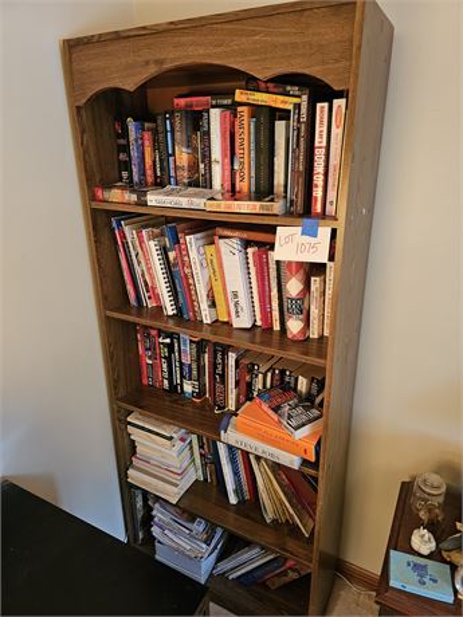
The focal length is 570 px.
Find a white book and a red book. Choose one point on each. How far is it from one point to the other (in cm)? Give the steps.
White book: at (334, 156), depth ≈ 120.2 cm
Red book: at (320, 158), depth ≈ 121.6 cm
Difference across the image ≈ 2.9 cm
Depth difference = 121.6 - 120.2 = 1.4 cm
Distance = sqrt(difference across the image^2 + depth difference^2) = sqrt(2.9^2 + 1.4^2) = 3.2 cm
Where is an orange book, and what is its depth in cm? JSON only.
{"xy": [243, 149], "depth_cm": 133.5}
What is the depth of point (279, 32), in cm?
112.6
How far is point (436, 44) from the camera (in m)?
1.252
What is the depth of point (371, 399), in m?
1.587
